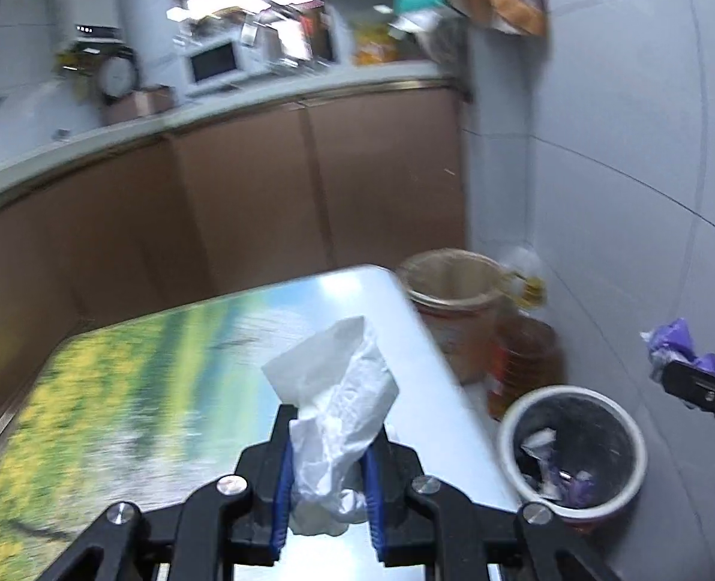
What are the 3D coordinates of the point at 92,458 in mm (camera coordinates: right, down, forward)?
(-282, 176, 288)

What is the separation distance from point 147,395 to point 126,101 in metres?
1.385

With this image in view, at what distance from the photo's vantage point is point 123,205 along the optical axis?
799mm

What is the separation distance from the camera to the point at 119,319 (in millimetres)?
767

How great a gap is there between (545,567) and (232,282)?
132.8 centimetres

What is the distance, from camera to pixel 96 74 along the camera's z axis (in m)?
1.108

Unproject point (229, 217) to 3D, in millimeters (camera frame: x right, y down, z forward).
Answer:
(-420, -247, 1158)

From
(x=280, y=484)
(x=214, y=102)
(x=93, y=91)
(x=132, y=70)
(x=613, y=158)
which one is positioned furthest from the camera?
(x=132, y=70)

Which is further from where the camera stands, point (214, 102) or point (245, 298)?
point (214, 102)

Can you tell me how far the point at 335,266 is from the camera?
48.65 inches

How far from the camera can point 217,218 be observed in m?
1.159

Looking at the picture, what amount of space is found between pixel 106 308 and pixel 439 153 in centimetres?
99.4

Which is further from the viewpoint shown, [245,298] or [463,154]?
[463,154]

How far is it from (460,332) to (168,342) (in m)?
0.624

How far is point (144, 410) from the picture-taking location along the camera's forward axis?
0.351m

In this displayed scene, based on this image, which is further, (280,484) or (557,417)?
(557,417)

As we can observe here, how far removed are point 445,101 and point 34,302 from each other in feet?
3.696

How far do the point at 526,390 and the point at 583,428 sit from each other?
207 mm

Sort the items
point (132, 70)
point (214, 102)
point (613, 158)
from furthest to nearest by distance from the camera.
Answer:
point (132, 70)
point (214, 102)
point (613, 158)

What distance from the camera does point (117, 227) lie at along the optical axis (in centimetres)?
77.7

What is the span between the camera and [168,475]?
0.274m

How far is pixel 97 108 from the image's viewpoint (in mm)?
1213

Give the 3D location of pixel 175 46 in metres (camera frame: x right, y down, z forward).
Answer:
(-0.809, -1.161, 1.288)
